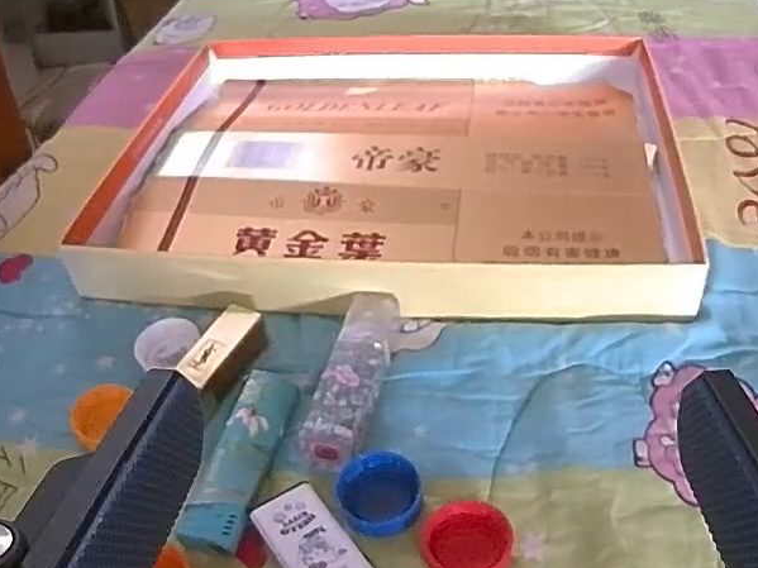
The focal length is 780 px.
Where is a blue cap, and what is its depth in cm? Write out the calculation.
Position in the image: (380, 497)
Endpoints: (335, 494), (422, 494)
Size in pixels = 422 - 335 = 87 px
Physical size ≈ 3.1 cm
Depth = focal length * physical size / size in pixels = 780 * 3.1 / 87 = 27.8 cm
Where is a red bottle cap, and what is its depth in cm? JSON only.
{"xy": [471, 537], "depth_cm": 24.7}
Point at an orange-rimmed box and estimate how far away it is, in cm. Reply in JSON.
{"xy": [576, 286], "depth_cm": 32.1}
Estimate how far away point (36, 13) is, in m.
2.09
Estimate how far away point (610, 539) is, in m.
0.24
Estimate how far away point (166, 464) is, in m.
0.10
